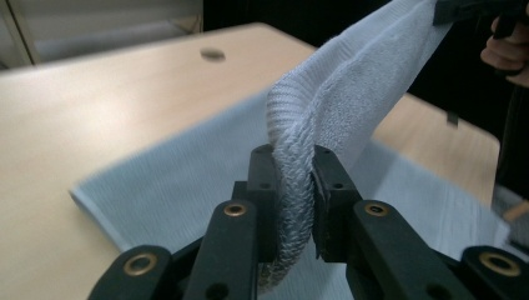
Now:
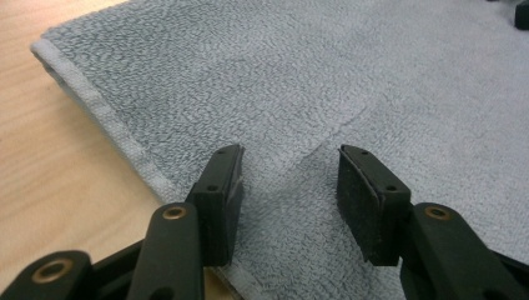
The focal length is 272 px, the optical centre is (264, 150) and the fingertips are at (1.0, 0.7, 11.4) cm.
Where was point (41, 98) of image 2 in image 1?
[67, 216]
